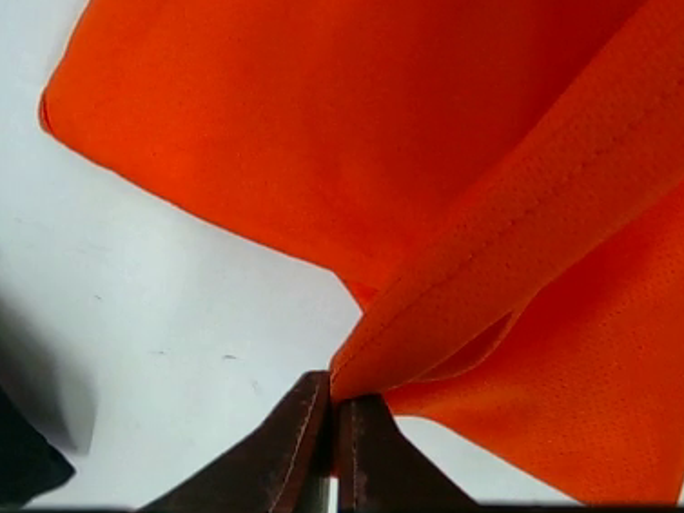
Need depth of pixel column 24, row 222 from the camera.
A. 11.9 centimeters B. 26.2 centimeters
B
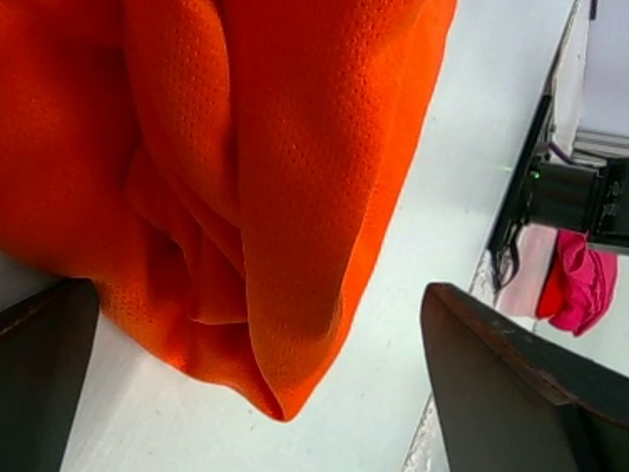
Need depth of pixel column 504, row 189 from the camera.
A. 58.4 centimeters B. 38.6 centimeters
A
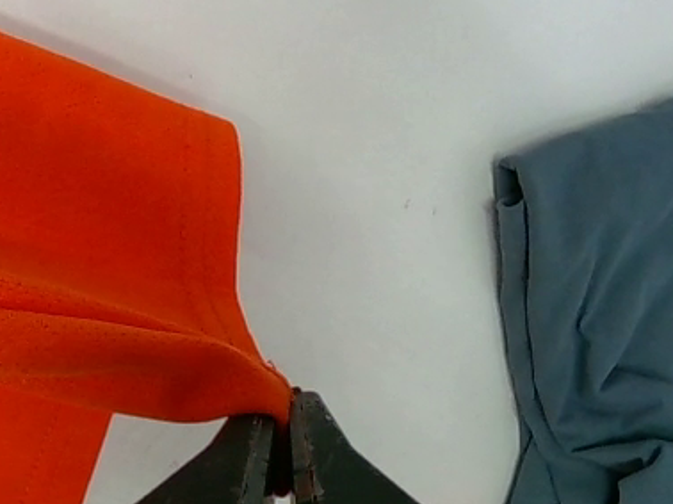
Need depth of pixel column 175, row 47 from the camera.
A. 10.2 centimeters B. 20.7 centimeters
B
